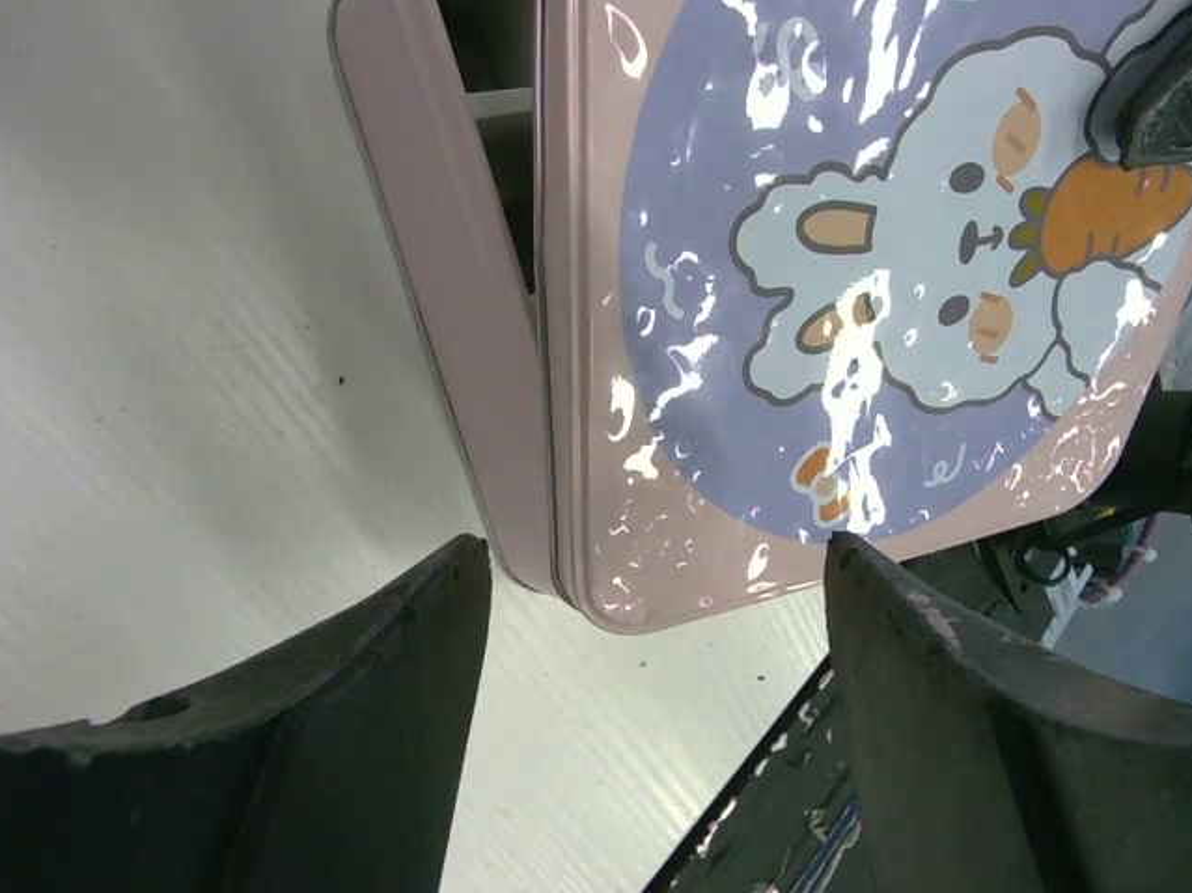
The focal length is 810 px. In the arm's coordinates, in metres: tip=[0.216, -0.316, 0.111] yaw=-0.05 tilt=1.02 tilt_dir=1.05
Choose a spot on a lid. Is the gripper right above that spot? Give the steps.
Lid: at (870, 273)
Spot straight below the gripper: (583, 535)
Error right in the picture ≈ 0.055 m
Error up in the picture ≈ 0.056 m
Picture right, in the arm's axes = (cos(yaw), sin(yaw)) = (cos(-0.05), sin(-0.05)) = (0.999, -0.050)
Picture up, in the arm's axes = (-sin(yaw), cos(yaw)) = (0.050, 0.999)
Move = error right × picture right + error up × picture up = 0.055 × (0.999, -0.050) + 0.056 × (0.050, 0.999) = (0.058, 0.053) m
Goal = tip + move = (0.216, -0.316) + (0.058, 0.053) = (0.274, -0.263) m
Distance to move = √(0.058² + 0.053²) = 0.079 m
Lined up (within 0.02 m)? 0.079 ≥ 0.02, so no
